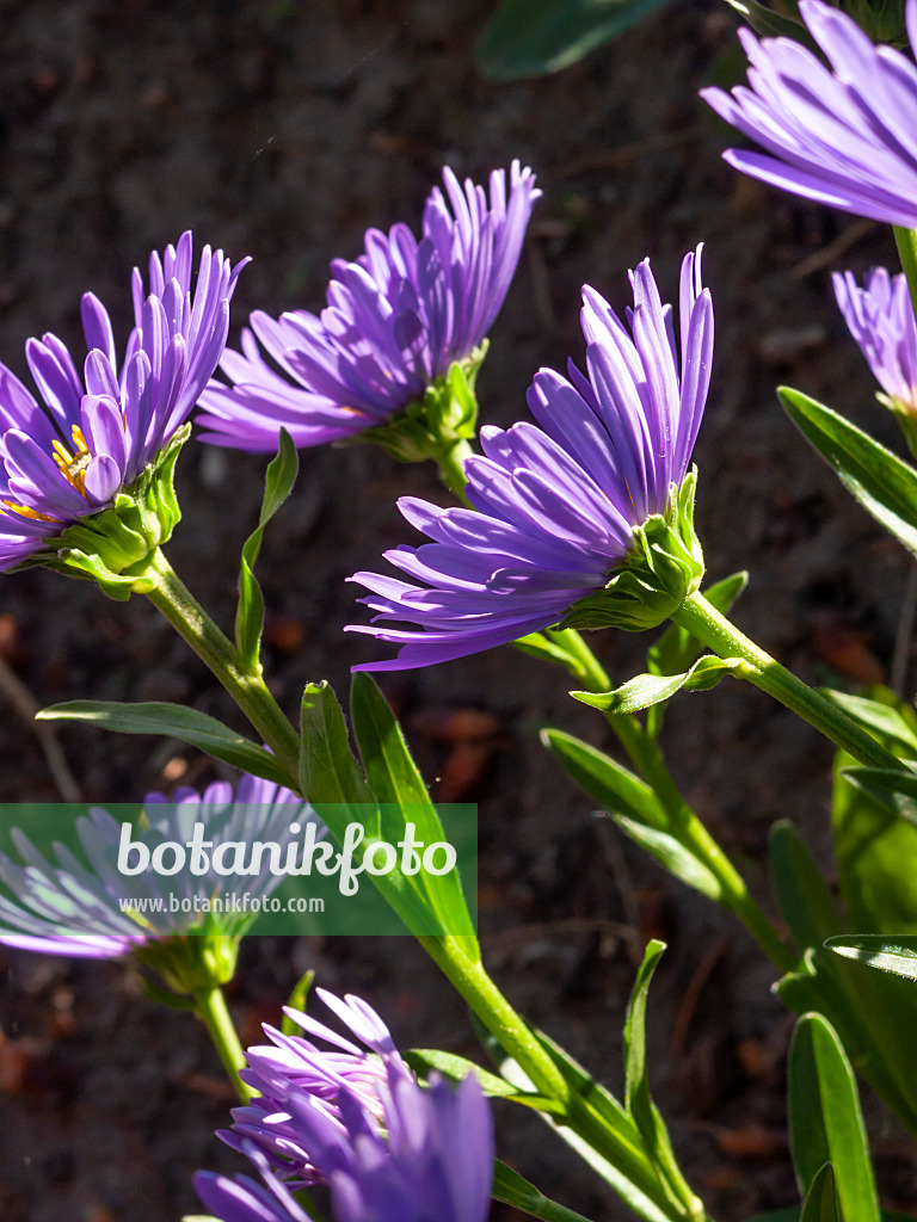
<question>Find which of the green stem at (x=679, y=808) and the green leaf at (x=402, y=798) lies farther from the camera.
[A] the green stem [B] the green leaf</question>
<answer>[A] the green stem</answer>
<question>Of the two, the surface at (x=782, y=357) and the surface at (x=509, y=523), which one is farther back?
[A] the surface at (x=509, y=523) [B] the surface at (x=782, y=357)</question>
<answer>[B] the surface at (x=782, y=357)</answer>
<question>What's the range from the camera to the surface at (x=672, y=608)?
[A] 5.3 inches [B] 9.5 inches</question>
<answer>[A] 5.3 inches</answer>
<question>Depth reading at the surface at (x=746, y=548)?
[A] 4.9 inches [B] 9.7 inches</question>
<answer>[B] 9.7 inches</answer>
